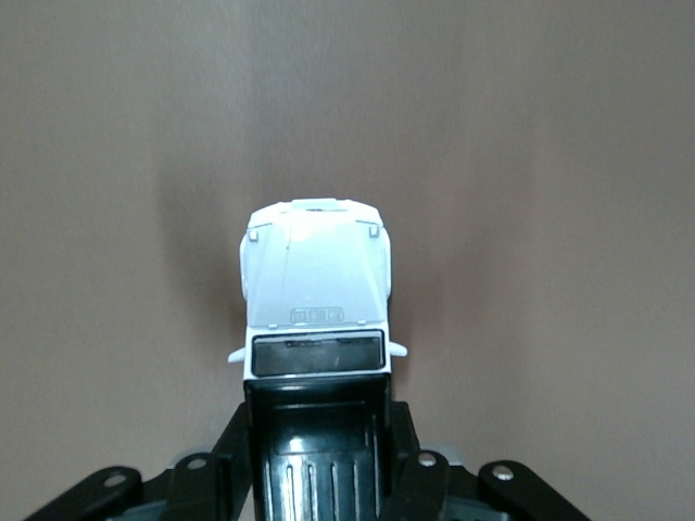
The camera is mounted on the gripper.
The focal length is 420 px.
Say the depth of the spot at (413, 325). 172 mm
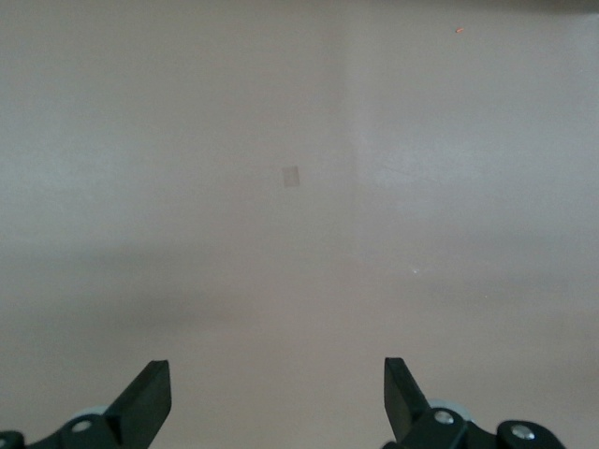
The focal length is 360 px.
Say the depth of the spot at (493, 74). 554 mm
